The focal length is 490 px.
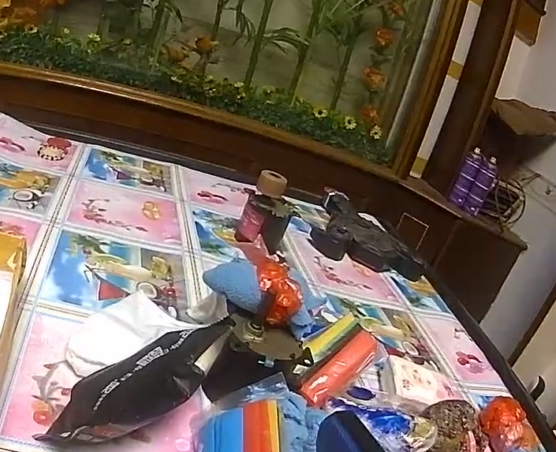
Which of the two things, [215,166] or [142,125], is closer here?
[215,166]

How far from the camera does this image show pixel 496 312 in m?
1.797

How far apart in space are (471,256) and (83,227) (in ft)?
4.978

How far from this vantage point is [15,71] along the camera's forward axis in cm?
118.0

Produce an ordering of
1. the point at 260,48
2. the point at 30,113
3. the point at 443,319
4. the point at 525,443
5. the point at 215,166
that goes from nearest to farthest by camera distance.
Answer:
the point at 525,443 < the point at 443,319 < the point at 215,166 < the point at 30,113 < the point at 260,48

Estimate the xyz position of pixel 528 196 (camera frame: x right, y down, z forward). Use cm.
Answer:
(102.4, -14.1, 177.3)

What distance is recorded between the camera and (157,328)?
1.158 feet

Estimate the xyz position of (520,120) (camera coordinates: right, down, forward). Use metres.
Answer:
(0.934, -0.400, 1.639)

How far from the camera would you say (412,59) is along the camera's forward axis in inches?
63.50

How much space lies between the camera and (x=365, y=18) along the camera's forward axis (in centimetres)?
152.4

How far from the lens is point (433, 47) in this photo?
5.141ft

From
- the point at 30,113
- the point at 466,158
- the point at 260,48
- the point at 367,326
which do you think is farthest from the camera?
the point at 466,158

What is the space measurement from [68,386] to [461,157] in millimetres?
1691

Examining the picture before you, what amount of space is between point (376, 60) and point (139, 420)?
158.0 cm

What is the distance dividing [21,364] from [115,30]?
1292 millimetres

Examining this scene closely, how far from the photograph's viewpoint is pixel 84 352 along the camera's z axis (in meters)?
0.292

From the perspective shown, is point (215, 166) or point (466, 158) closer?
point (215, 166)

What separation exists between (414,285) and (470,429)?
366 millimetres

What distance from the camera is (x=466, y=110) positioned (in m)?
1.711

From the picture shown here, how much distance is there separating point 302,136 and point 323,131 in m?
0.083

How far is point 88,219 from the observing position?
493 millimetres

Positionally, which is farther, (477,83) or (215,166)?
(477,83)

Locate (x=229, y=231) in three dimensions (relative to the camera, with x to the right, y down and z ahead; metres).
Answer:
(-0.061, 0.007, 0.616)
